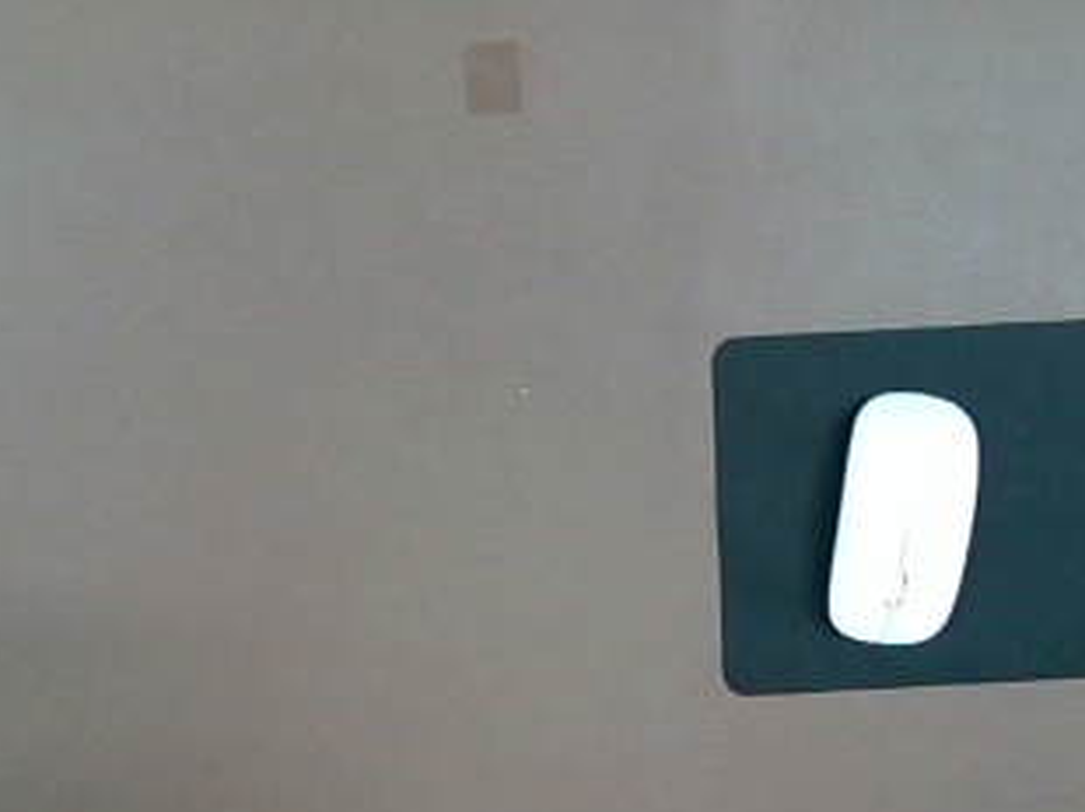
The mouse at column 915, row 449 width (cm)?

5.7 cm

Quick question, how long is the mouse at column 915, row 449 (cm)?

11.3 cm

